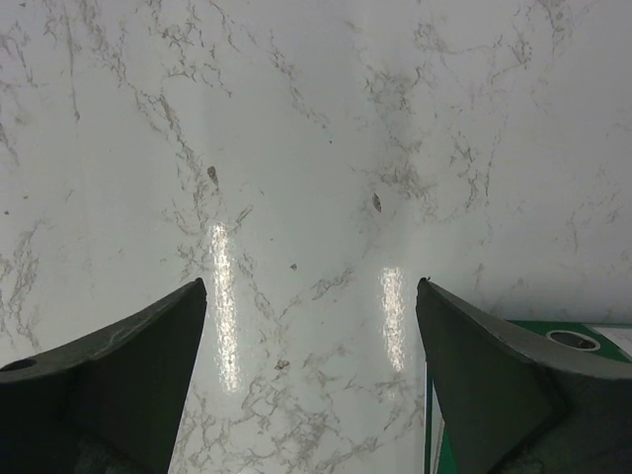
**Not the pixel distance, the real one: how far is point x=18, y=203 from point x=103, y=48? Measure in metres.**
0.148 metres

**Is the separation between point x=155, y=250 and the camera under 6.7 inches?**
no

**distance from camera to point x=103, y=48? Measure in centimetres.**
29.8 centimetres

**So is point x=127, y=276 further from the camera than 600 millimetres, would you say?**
no

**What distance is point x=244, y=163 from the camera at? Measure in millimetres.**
297 millimetres

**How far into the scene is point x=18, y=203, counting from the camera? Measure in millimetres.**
322 millimetres

